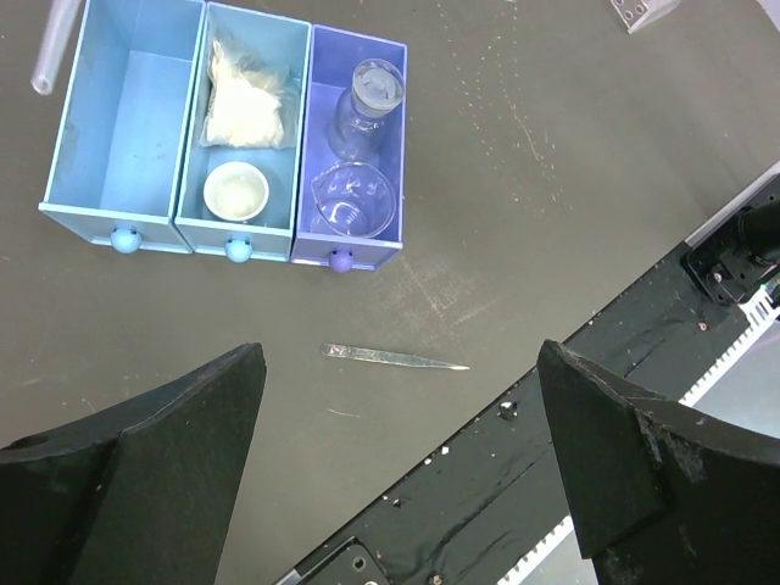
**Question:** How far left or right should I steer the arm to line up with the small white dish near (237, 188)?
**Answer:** Left 12.1 cm

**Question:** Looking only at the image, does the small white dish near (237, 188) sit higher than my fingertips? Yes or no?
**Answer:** Yes

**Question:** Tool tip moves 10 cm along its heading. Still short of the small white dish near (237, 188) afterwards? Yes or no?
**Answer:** Yes

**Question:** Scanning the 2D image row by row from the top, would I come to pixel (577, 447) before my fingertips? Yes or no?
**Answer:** No

